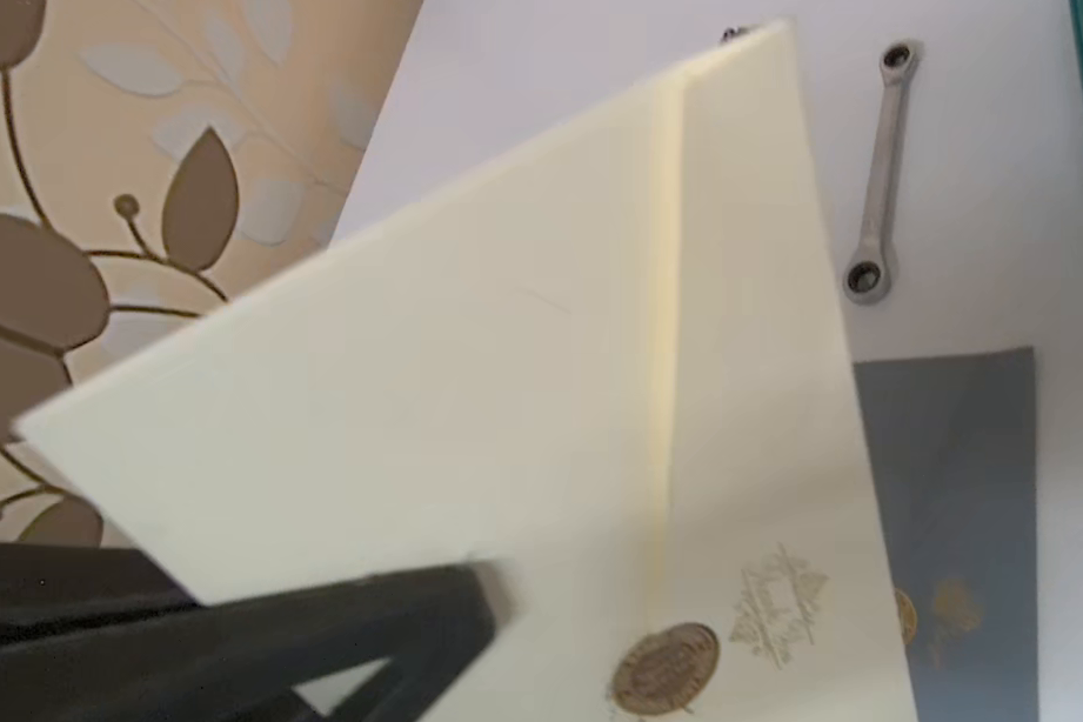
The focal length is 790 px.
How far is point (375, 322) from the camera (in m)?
0.119
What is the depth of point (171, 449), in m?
0.111
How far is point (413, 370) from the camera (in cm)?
12.5
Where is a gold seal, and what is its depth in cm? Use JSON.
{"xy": [662, 673], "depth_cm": 17.8}
